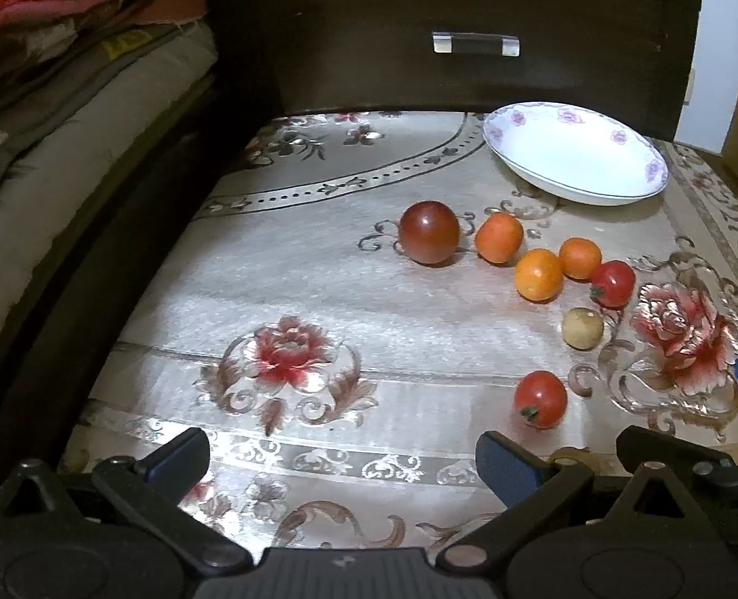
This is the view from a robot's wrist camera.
Prompt: Does the photo show a dark red tomato? Return JSON.
Response: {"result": true}

Prompt: Where in the image do you see a white plate, and how far from the camera (in centimetres)? Return JSON.
Response: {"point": [575, 155], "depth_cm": 35.2}

